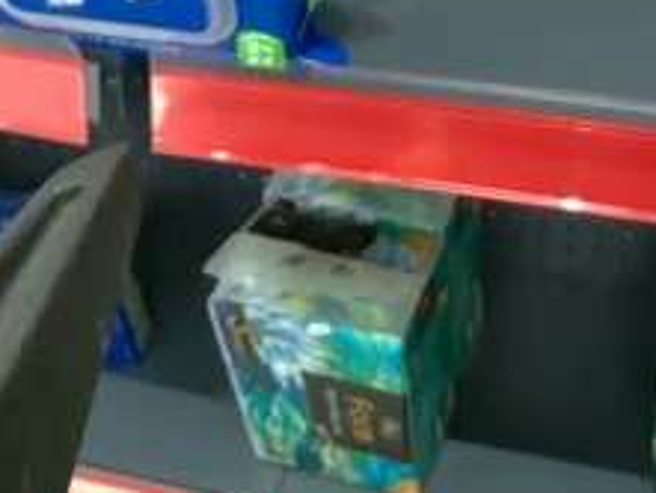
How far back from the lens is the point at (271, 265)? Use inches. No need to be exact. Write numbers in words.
Twenty-three inches.

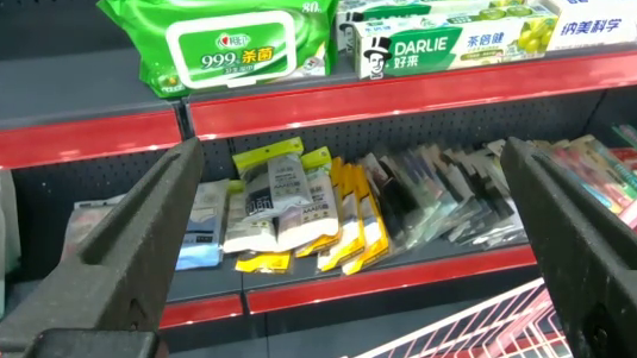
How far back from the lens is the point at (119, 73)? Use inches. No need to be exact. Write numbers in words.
Eighteen inches.

